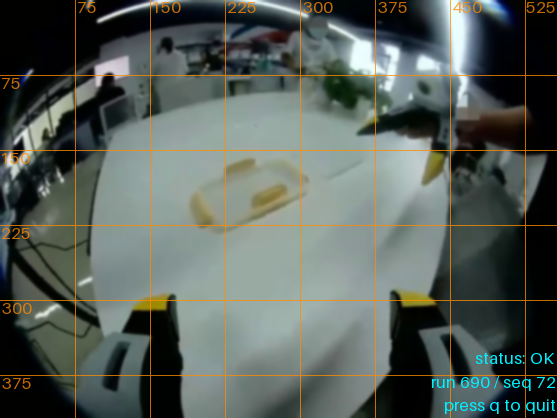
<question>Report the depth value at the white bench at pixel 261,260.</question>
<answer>Approx. 8.5 inches.</answer>
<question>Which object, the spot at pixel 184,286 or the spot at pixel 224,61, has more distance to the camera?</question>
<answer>The spot at pixel 224,61.</answer>
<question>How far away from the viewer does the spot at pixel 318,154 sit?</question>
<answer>Approx. 16.8 inches.</answer>
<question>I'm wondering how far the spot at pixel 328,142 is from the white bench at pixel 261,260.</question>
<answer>Approx. 16.0 inches.</answer>
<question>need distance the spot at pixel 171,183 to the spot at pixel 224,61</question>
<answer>Approx. 182.1 inches.</answer>
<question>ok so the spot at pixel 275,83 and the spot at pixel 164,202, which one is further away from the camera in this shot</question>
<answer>The spot at pixel 275,83.</answer>
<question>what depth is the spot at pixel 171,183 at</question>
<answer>Approx. 12.0 inches.</answer>
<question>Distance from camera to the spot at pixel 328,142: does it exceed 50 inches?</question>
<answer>Nope.</answer>
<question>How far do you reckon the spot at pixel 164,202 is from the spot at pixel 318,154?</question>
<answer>Approx. 13.8 inches.</answer>
